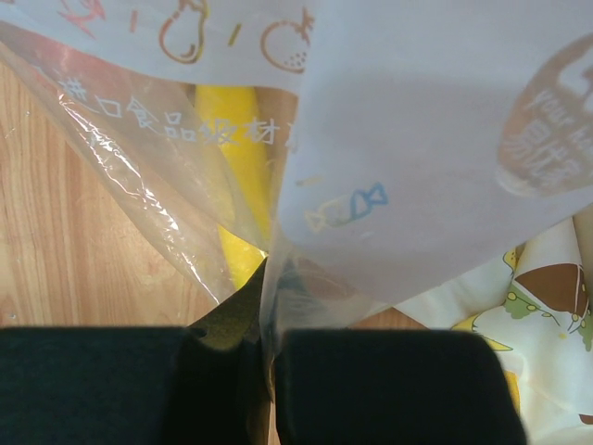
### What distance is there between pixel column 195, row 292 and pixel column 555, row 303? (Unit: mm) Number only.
211

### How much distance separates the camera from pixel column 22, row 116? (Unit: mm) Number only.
215

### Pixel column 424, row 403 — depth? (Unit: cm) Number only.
2.9

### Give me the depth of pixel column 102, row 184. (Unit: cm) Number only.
22.2

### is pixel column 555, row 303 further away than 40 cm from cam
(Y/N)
N

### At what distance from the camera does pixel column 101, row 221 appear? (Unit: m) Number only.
0.226

